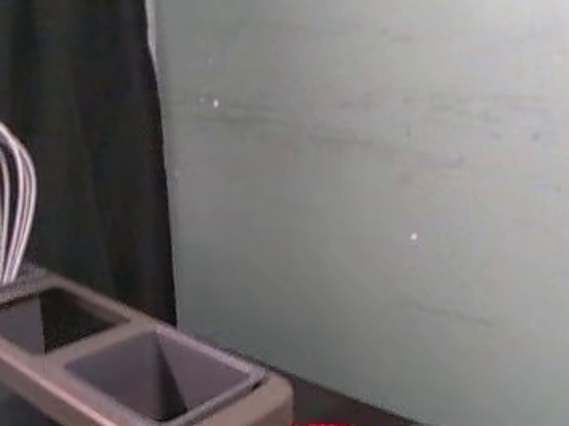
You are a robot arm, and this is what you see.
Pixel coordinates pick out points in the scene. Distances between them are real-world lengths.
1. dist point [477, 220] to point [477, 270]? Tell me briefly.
The Euclidean distance from point [477, 220] to point [477, 270] measures 62 mm.
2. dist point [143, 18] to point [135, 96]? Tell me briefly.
The Euclidean distance from point [143, 18] to point [135, 96] measures 117 mm.
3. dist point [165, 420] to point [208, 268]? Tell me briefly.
The Euclidean distance from point [165, 420] to point [208, 268] measures 779 mm.
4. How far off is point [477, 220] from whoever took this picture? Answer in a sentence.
Relative to the camera, point [477, 220] sits at a depth of 729 mm.
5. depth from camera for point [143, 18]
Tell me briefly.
From the lens, point [143, 18] is about 943 mm away.
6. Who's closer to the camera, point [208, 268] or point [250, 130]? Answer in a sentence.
Between point [250, 130] and point [208, 268], the nearer to the camera turns out to be point [250, 130].
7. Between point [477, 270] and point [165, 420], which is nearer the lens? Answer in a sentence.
For point [165, 420] versus point [477, 270], closer to the camera is point [165, 420].
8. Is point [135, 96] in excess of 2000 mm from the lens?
No
